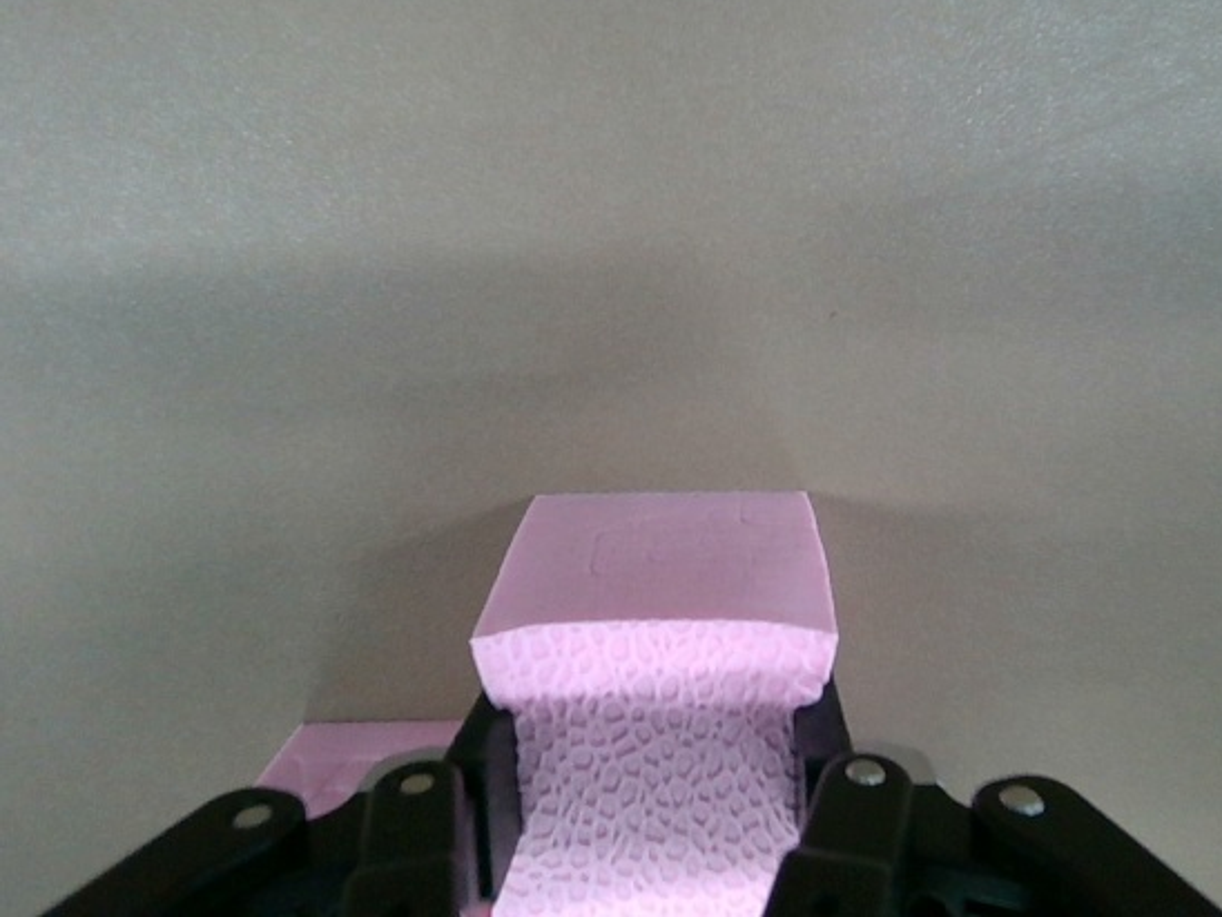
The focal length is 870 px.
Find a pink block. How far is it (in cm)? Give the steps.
Position in the image: (656, 632)
Edge pixels: (498, 705), (803, 705)
Apparent size = 803 − 498 = 305 px
Real size ≈ 4.9 cm
Depth = focal length × real size ÷ apparent size = 870 × 4.9 ÷ 305 = 14.0 cm
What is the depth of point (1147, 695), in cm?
20.3
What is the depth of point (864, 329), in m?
0.185
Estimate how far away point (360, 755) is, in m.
0.198
